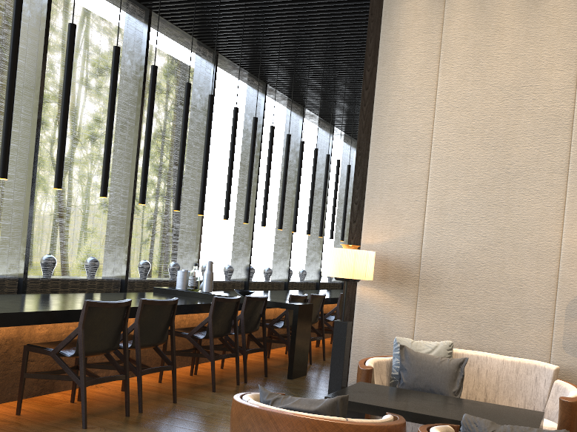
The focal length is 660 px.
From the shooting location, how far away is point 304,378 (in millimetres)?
6631

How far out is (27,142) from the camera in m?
6.43

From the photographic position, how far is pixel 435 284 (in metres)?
4.75

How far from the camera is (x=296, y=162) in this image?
1187 centimetres

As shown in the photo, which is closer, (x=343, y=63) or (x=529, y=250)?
(x=529, y=250)

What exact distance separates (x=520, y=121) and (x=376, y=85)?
44.1 inches

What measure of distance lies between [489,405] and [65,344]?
8.78ft

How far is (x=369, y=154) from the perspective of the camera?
5078 mm

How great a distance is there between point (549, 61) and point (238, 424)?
3.37 metres

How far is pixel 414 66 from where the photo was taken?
197 inches

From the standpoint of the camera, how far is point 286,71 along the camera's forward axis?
9836 millimetres

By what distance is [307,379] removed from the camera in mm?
6601

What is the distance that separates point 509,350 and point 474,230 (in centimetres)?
88

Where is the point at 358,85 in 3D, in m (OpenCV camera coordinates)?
(1.07, -1.98, 10.11)

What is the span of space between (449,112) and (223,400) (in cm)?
289

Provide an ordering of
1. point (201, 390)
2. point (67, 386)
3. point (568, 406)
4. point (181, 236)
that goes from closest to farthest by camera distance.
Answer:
point (568, 406) → point (67, 386) → point (201, 390) → point (181, 236)

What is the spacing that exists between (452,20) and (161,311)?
10.0ft

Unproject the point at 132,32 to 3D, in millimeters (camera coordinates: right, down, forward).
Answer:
(-1817, -2145, 7931)

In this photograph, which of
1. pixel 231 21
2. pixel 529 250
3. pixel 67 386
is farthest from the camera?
pixel 231 21

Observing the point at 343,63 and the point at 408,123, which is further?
the point at 343,63

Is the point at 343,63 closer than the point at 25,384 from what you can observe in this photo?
No

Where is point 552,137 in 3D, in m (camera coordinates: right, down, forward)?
(1.82, -0.54, 4.52)

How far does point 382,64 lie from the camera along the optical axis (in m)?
5.10
